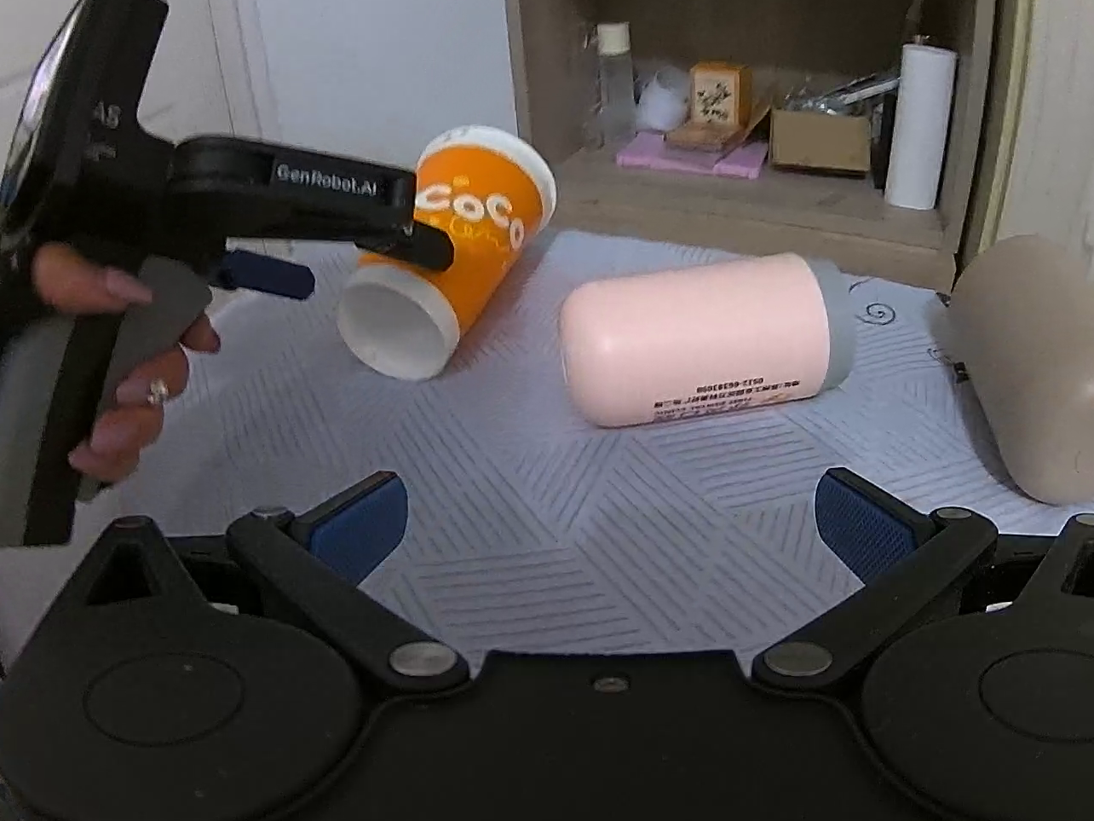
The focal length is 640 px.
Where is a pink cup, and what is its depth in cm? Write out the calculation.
Position in the image: (703, 339)
Edge pixels: (562, 361), (855, 316)
Span in the image = √((855 − 562)² + (361 − 316)²) = 296 px
Real span ≈ 12.0 cm
Depth = focal length × real span ÷ span in the image = 640 × 12.0 ÷ 296 = 25.9 cm
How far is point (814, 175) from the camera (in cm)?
70.9
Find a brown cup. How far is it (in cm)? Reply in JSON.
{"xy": [1052, 365], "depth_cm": 19.5}
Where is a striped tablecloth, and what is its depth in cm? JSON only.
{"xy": [532, 493], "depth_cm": 24.0}
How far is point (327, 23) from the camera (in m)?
1.085
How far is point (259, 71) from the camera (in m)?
1.167
